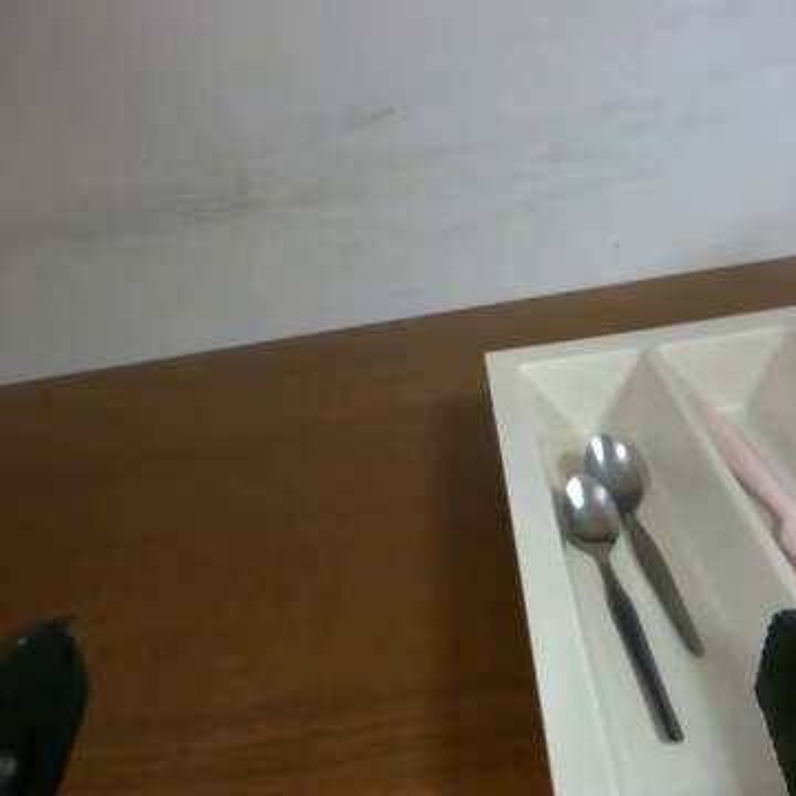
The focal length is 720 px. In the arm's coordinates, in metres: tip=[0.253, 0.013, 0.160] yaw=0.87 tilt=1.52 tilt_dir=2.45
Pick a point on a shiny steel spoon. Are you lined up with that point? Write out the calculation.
Shiny steel spoon: pixel (593, 518)
Going straight down, the gripper lands: below the image
Gap right in the image: about 0.056 m
Gap up in the image: about 0.205 m
Image right, in the arm's axes = (cos(yaw), sin(yaw)) = (cos(0.87), sin(0.87)) = (0.645, 0.764)
Image up, in the arm's axes = (-sin(yaw), cos(yaw)) = (-0.764, 0.645)
Move = gap right * image right + gap up * image up = 0.056 * (0.645, 0.764) + 0.205 * (-0.764, 0.645) = (-0.120, 0.175) m
Target = tip + move = (0.253, 0.013) + (-0.120, 0.175) = (0.133, 0.188) m
Length of the move = sqrt((-0.120)^2 + 0.175^2) = 0.212 m
Lined up (within 0.02 m)? 0.212 >= 0.02, so no
